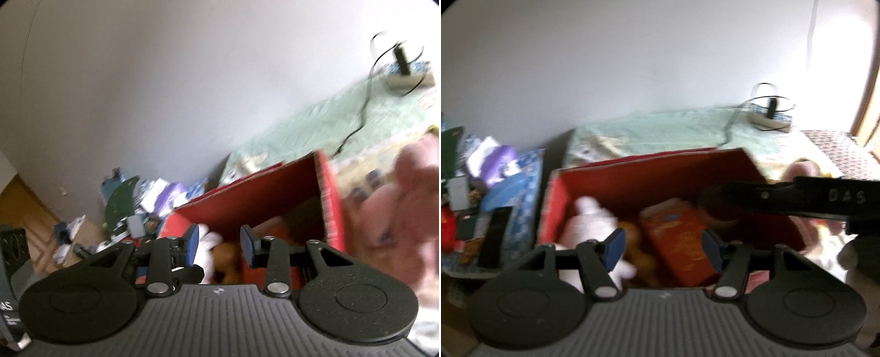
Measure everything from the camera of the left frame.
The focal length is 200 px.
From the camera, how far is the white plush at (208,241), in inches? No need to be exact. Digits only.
13

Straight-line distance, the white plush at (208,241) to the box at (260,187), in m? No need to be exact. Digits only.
0.13

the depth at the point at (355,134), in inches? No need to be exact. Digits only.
14

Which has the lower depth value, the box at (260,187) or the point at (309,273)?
point at (309,273)

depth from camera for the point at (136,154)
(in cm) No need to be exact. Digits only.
84

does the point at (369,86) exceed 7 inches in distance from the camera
Yes.

